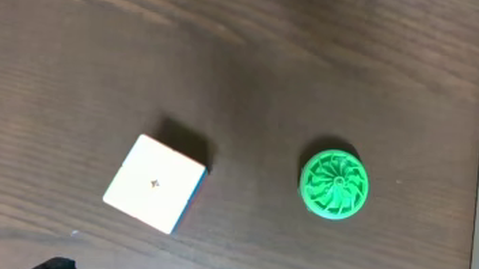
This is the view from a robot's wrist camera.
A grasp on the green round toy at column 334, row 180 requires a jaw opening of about 5 cm.
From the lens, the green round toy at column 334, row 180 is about 33 cm away.
